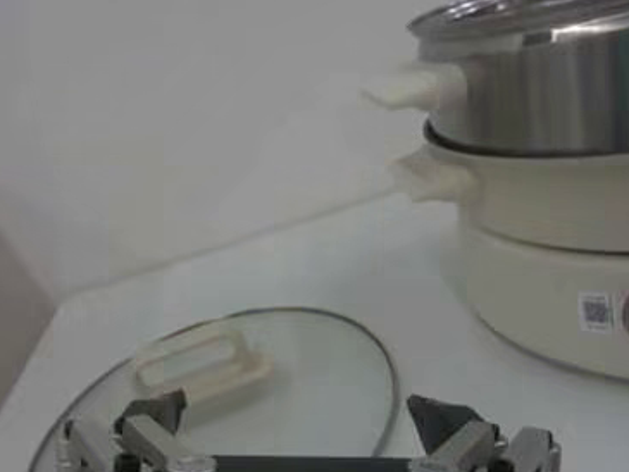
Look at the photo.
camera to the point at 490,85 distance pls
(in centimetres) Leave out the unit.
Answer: 30.4
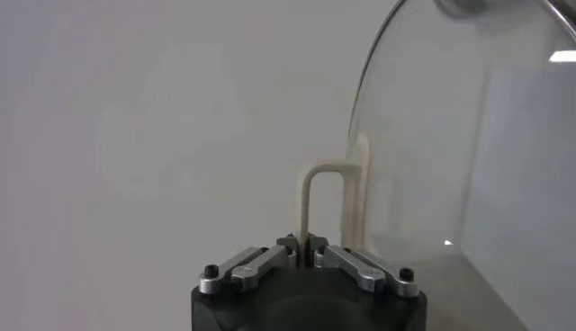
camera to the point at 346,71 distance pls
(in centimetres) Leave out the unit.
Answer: 54.4
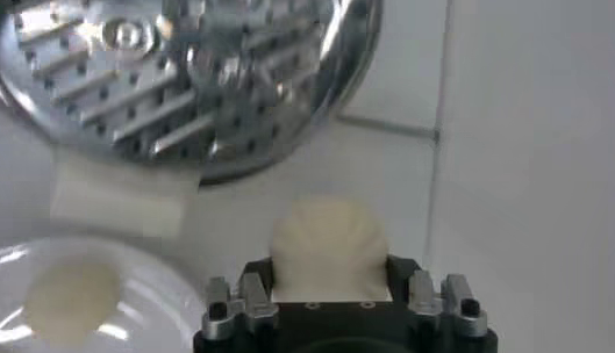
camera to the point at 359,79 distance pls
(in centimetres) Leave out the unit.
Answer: 27.7
